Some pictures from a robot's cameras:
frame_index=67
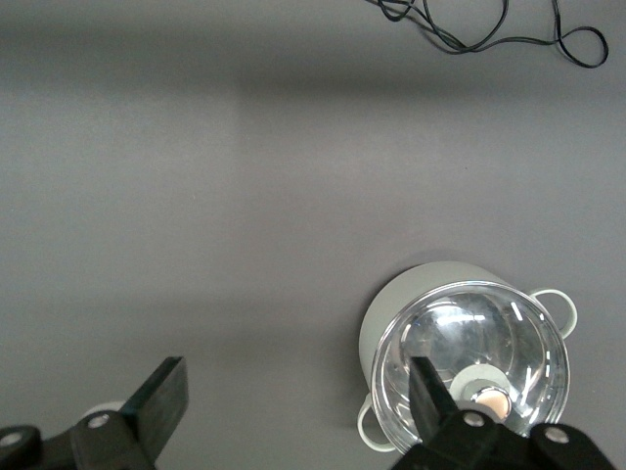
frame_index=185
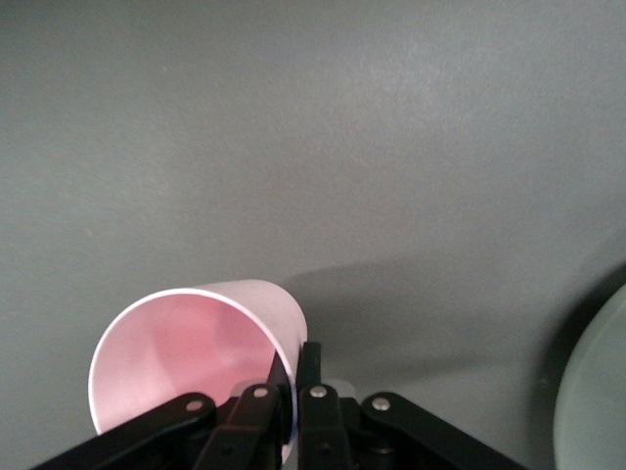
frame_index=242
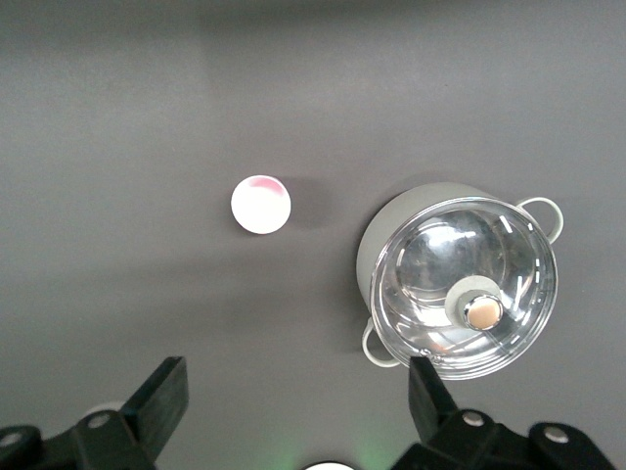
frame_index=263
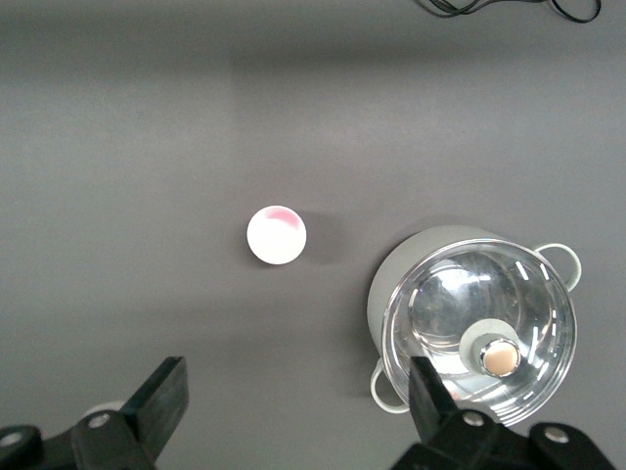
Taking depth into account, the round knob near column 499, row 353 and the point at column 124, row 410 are 39.1cm apart.
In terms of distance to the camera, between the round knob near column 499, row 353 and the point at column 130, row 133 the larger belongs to the point at column 130, row 133.
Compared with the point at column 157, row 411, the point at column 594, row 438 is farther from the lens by 49.8cm.
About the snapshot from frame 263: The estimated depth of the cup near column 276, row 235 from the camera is 53.8cm.
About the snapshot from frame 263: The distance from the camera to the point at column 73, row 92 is 55.0cm.
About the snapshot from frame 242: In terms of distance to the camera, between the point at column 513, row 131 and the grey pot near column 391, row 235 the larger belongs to the point at column 513, row 131.
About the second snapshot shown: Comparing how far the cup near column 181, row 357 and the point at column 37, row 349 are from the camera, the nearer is the cup near column 181, row 357.
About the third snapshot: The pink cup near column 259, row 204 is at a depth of 53.6cm.
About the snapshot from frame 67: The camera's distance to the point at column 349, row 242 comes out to 57.1cm.
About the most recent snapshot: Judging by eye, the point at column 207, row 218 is 57.5cm from the camera.
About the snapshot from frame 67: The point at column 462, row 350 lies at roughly 53.3cm from the camera.
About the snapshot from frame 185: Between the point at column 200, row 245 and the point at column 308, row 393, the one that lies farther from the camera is the point at column 200, row 245.
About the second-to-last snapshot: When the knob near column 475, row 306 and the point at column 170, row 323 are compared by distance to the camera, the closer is the knob near column 475, row 306.
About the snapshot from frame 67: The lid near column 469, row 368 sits 42.1cm from the camera.
